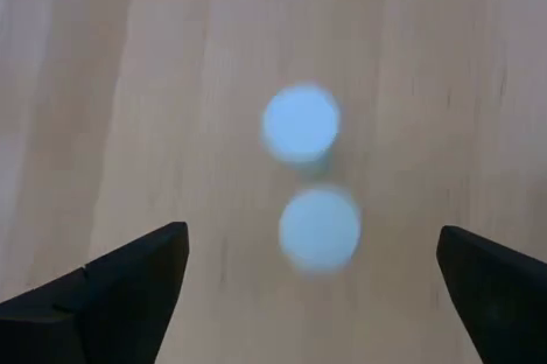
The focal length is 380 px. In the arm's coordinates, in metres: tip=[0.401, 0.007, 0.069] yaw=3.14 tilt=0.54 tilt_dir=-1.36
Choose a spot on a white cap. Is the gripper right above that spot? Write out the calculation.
White cap: pixel (318, 223)
Where the gripper would land: (316, 244)
Offset right in the picture: about 0.001 m
Offset up in the picture: about 0.007 m
Picture right, in the arm's axes = (cos(yaw), sin(yaw)) = (cos(3.14), sin(3.14)) = (-1.000, 0.002)
Picture up, in the arm's axes = (-sin(yaw), cos(yaw)) = (-0.002, -1.000)
Move = offset right * picture right + offset up * picture up = 0.001 * (-1.000, 0.002) + 0.007 * (-0.002, -1.000) = (-0.001, -0.007) m
Target = tip + move = (0.401, 0.007) + (-0.001, -0.007) = (0.400, 0.000) m
Length of the move = sqrt((-0.001)^2 + (-0.007)^2) = 0.007 m
Lined up (within 0.02 m)? 0.007 < 0.02, so yes
